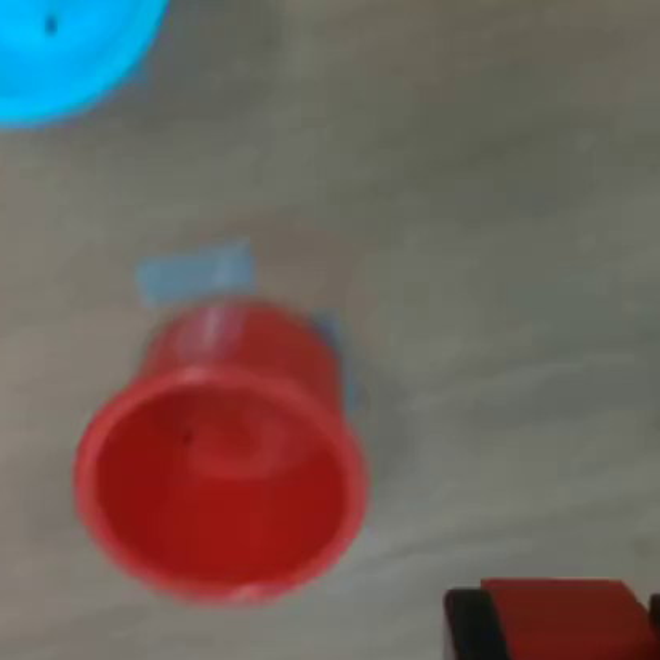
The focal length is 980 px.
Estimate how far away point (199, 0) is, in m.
0.325
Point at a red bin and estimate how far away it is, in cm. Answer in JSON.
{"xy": [223, 476], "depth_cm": 39.7}
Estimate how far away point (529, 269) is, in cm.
36.9
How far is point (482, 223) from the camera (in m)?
0.360
